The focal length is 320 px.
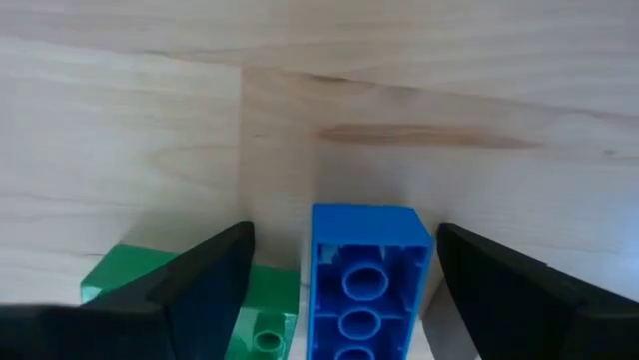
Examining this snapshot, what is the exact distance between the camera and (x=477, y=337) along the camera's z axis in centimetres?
8.4

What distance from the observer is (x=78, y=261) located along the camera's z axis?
11.3 cm

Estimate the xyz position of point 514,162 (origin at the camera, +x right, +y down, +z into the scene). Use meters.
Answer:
(0.060, -0.004, 0.097)

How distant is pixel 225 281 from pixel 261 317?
24 millimetres

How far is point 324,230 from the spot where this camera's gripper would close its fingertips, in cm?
2.4

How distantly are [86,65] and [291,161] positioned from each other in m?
0.062

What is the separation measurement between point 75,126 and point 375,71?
8.8 centimetres

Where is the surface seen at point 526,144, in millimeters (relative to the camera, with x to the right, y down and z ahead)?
(62, -10, 95)

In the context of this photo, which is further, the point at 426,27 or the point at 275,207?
the point at 275,207

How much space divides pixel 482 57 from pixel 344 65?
3.7 centimetres

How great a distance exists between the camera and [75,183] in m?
0.101

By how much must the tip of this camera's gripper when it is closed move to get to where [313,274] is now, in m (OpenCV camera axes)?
(-0.012, 0.007, -0.023)

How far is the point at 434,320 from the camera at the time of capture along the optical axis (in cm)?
11.4

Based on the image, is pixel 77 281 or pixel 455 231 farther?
pixel 77 281

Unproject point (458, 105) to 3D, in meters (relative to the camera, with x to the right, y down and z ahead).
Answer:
(0.040, -0.020, 0.091)

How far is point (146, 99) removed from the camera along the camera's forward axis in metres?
0.091

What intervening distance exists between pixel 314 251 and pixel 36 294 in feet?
0.371

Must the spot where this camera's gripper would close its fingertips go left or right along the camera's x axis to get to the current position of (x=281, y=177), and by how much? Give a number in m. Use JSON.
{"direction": "left", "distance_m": 0.022}

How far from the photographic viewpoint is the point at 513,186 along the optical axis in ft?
0.330

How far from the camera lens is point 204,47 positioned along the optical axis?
0.279 ft

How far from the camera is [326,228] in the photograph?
0.291 ft

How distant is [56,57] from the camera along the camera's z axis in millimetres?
86

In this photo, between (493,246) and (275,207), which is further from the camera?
(275,207)

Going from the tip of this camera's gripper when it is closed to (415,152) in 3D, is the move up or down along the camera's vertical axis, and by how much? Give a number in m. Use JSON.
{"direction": "up", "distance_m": 0.026}

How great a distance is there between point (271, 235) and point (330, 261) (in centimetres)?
2.8
